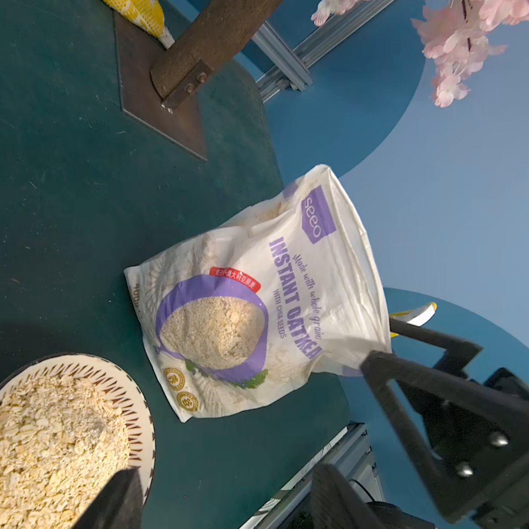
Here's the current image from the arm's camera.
hand lined up w/ the oat bag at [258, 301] to within 1.5cm? No.
If the hand keeps moving straight where it points, how far until the fingertips are level with the lattice bowl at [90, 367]? Report lengths in cm. Leave out the unit. 10.9
gripper axis vs the lattice bowl: inside 5cm? No.
What is the forward (approach-axis) distance from the jaw tips to the oat bag? Report lengths in cm. Leave out the unit. 13.5
